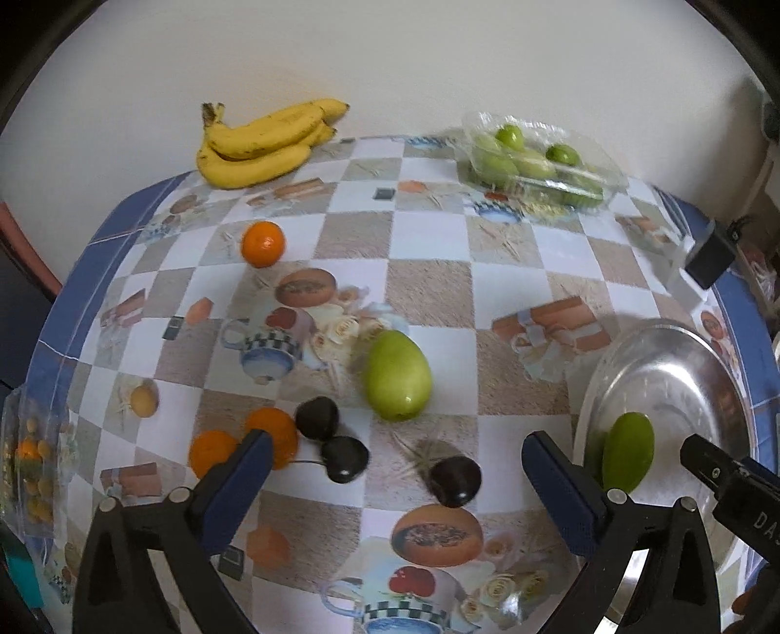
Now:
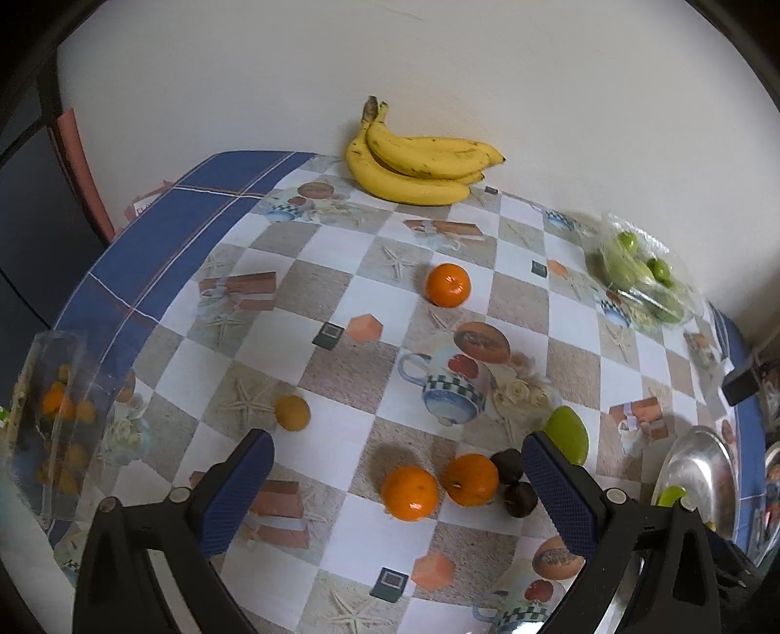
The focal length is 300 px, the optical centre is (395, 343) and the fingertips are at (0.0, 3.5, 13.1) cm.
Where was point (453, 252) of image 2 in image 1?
[286, 211]
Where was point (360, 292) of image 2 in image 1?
[199, 280]
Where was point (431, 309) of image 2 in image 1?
[256, 273]
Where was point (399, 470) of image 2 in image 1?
[199, 434]
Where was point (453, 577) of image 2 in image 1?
[288, 555]
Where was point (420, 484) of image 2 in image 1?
[209, 446]
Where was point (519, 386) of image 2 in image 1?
[345, 323]
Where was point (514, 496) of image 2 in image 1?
[326, 454]
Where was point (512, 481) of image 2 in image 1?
[325, 436]
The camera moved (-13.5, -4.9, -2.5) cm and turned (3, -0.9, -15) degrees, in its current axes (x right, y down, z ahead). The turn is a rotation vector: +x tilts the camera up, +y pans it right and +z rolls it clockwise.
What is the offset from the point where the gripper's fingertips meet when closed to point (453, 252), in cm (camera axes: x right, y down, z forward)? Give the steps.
Same point in image 1: (286, 211)
Lens distortion: too large to triangulate
Depth by eye ≈ 31.3 cm
Right of the camera ≈ 6.4 cm
Down from the camera ≈ -9.9 cm
From the fingertips = (right, down, depth) - fingertips = (6.4, -9.9, 31.3) - (0.0, 3.5, 13.1) = (6.4, -13.4, 18.2) cm
Would the fingertips close on that exact spot? no
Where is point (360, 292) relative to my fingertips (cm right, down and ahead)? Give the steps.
Same point in image 1: (199, 280)
Lens distortion: too large to triangulate
Depth by eye ≈ 27.7 cm
Right of the camera = (x - centre x) × depth / focal length = (360 - 395) × 27.7 / 300 = -3.2 cm
Down from the camera = (y - centre y) × depth / focal length = (292 - 343) × 27.7 / 300 = -4.7 cm
From the fingertips = (right, down, depth) - fingertips = (-3.2, -4.7, 27.7) - (0.0, 3.5, 13.1) = (-3.2, -8.2, 14.6) cm
Would the fingertips close on that exact spot? no
